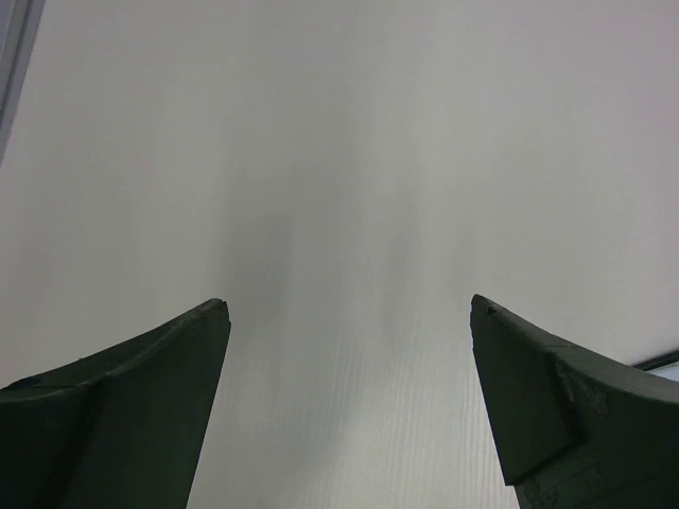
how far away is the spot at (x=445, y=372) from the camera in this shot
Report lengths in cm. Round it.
32 cm
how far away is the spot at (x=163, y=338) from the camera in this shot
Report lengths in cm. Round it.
10 cm
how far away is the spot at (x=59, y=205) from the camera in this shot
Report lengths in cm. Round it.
33 cm
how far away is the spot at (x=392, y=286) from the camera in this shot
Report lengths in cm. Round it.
33 cm
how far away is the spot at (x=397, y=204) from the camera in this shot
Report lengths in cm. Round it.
34 cm
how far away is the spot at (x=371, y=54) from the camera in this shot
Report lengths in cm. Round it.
36 cm
